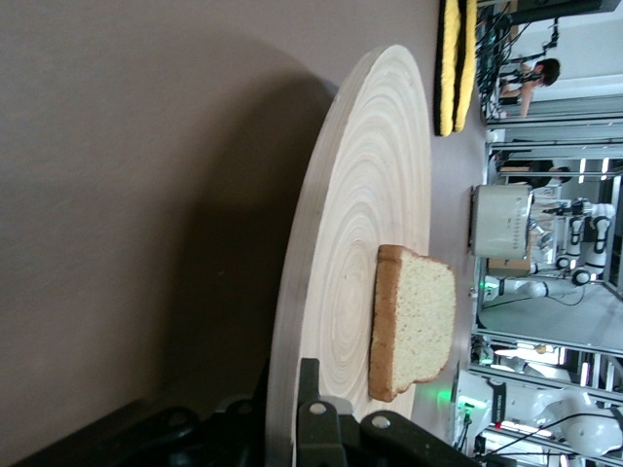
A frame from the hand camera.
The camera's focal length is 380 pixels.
Q: What distance separates the plate seen at (360, 215) from the surface at (452, 394)?
a) 105 cm
b) 214 cm
A: a) 105 cm
Q: How far into the scene is the plate seen at (360, 215), counting from the camera?
a) 23 cm
b) 38 cm
c) 101 cm
d) 62 cm
A: a) 23 cm
Q: How far does the camera sit from the bread seen at (414, 326)?
a) 93 cm
b) 30 cm
c) 64 cm
d) 44 cm
A: b) 30 cm
